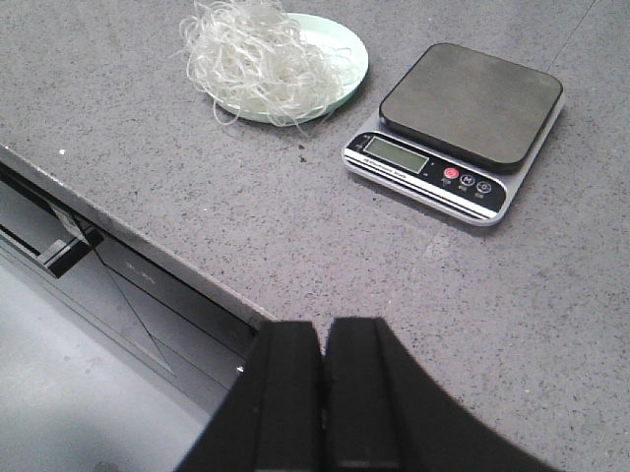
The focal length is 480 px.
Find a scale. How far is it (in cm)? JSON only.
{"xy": [454, 140], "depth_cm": 42.0}
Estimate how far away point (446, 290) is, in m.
0.370
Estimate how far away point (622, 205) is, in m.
0.419
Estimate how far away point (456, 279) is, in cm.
37.5
